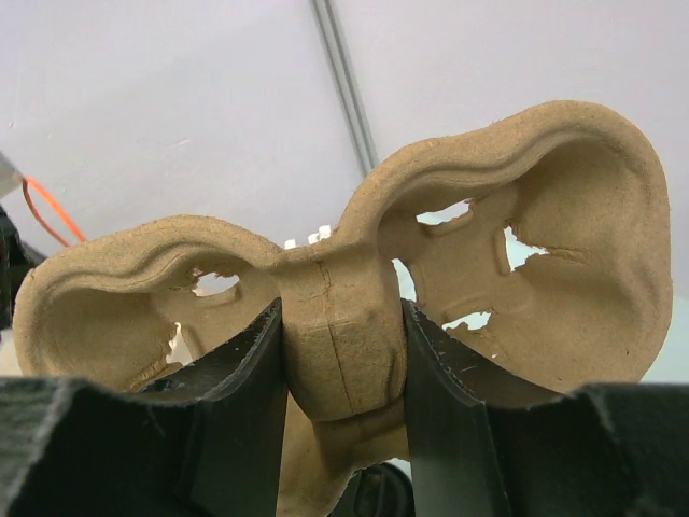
Q1. distance from camera to the spot at (x=377, y=211)?
(A) 7.7 inches
(B) 4.2 inches
(C) 14.1 inches
A1. B

Q2. distance from camera to the spot at (x=185, y=331)?
(A) 5.9 inches
(B) 4.0 inches
A2. A

Q3. distance from camera to the spot at (x=132, y=97)?
(A) 11.0 inches
(B) 22.9 inches
(C) 5.3 inches
A3. B

Q4. distance from camera to the spot at (x=397, y=381)?
(A) 2.9 inches
(B) 4.6 inches
A4. B

Q5. distance from camera to the spot at (x=535, y=245)?
(A) 5.6 inches
(B) 8.8 inches
(C) 3.6 inches
(D) 13.8 inches
A5. A

Q6. distance from camera to the spot at (x=518, y=198)?
(A) 26.5 inches
(B) 5.5 inches
(C) 12.1 inches
A6. B

Q7. Could you work out the distance between the spot at (x=377, y=211) and the spot at (x=132, y=97)?
(A) 51.5 inches
(B) 23.8 inches
A7. B

